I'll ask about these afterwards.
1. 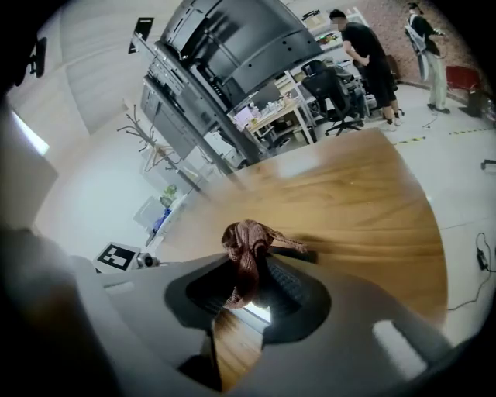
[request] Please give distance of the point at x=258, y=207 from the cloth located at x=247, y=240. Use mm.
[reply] About 186 mm, straight-line.
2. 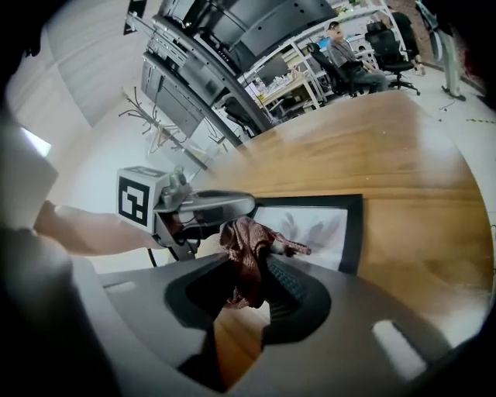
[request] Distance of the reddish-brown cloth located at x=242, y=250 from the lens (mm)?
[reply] About 93 mm from the camera.
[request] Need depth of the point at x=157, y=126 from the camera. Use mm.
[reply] Roughly 775 mm.
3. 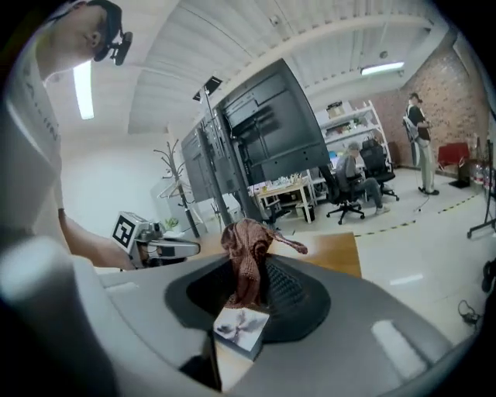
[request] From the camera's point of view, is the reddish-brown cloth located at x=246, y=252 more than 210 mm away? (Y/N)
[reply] N
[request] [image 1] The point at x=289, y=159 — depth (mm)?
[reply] 352 mm from the camera.
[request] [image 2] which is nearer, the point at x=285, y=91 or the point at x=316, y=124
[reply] The point at x=316, y=124 is nearer.
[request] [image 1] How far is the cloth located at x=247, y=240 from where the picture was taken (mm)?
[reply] Depth: 97 mm.
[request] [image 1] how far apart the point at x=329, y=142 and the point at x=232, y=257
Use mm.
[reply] The distance is about 376 mm.
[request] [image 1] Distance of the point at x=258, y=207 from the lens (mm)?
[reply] About 281 mm.
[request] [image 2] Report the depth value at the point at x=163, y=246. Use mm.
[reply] 129 mm from the camera.
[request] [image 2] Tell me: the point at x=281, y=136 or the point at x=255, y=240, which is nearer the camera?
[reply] It looks like the point at x=255, y=240 is nearer.
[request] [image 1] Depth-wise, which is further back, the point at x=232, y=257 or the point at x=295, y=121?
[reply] Farther: the point at x=295, y=121
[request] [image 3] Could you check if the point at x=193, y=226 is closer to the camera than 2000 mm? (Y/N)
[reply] Y
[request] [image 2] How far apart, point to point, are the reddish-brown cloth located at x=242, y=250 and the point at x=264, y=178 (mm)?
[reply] Roughly 183 mm.
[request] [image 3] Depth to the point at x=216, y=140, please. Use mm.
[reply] It's about 686 mm away.
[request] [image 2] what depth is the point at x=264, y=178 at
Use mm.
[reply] The depth is 249 mm.
